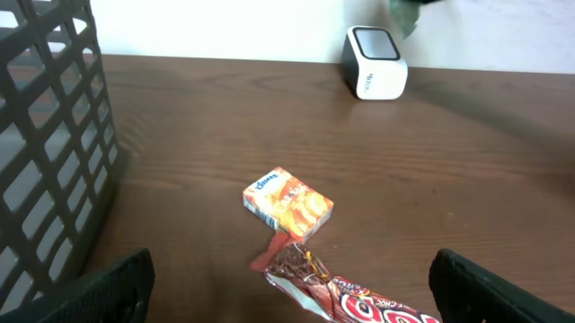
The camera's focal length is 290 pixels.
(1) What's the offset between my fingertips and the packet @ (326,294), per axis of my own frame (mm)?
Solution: Right 28 millimeters, down 109 millimeters, forward 78 millimeters
